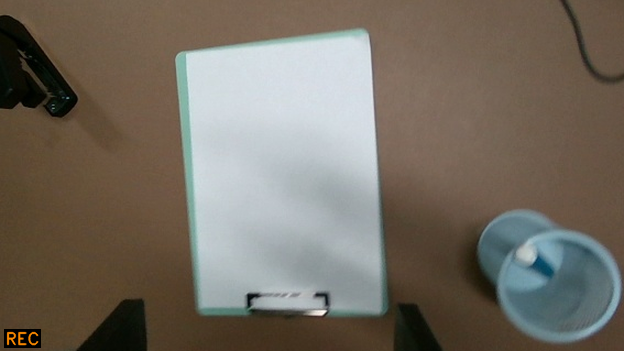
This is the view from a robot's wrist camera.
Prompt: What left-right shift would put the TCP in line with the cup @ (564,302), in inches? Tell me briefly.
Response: 9.7 in right.

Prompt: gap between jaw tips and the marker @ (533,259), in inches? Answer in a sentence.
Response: I estimate 9.6 in.

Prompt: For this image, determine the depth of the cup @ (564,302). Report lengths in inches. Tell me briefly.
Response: Maybe 14.9 in.

